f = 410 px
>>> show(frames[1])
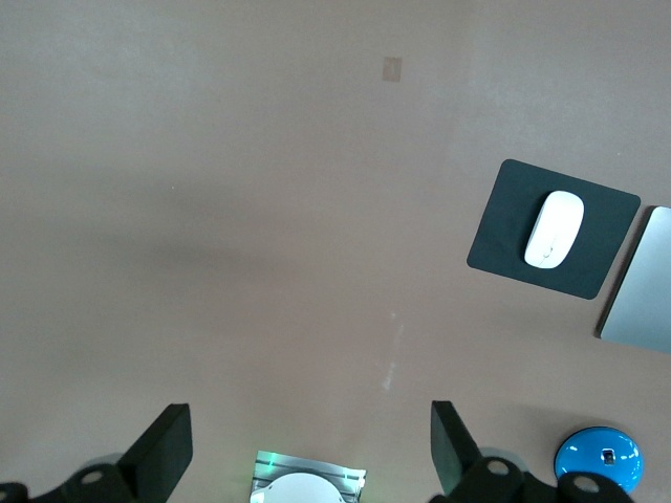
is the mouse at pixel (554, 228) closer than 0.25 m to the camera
Nope
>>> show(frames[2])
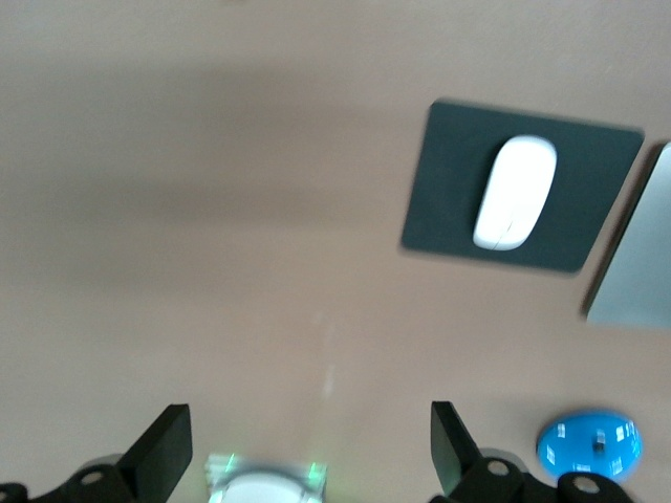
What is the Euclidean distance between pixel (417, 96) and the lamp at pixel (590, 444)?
~0.525 m
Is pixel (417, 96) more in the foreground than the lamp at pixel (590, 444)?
Yep
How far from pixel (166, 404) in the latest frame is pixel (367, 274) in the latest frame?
~0.366 m
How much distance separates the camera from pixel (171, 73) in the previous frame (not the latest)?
~0.542 m
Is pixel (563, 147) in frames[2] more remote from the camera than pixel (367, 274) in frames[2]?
Nope
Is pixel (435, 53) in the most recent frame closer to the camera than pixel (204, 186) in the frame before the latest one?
Yep
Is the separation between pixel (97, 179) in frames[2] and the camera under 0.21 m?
Nope
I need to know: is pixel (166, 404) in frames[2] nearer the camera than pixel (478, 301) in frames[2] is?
Nope
